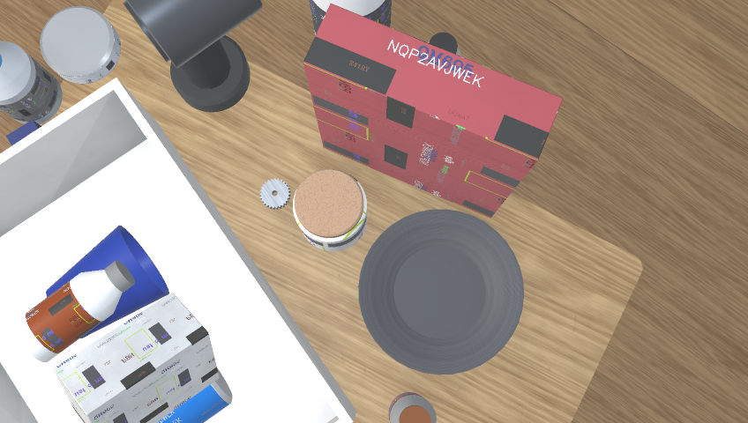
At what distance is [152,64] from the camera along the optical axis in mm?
1038

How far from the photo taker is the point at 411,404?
85.2 cm

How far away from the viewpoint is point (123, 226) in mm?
1003

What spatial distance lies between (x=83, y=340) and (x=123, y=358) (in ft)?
0.63

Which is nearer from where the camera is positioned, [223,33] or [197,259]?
[223,33]

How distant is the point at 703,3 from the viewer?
1722mm

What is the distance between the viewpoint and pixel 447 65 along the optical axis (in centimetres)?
72.6

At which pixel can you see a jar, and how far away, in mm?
[331, 209], 901 mm

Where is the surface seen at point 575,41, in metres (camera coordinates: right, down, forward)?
(0.238, -0.200, 1.043)

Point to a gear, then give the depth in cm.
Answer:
(275,199), 100.0 cm

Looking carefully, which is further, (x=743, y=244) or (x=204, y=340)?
(x=743, y=244)

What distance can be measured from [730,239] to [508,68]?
320 millimetres

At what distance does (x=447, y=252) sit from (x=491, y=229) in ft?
0.19

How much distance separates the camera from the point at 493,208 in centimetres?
95.0

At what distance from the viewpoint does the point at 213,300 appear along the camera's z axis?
0.99m

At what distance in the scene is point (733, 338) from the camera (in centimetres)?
98.4

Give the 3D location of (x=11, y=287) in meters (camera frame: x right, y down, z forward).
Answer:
(-0.407, 0.086, 0.991)

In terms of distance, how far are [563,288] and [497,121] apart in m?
0.34
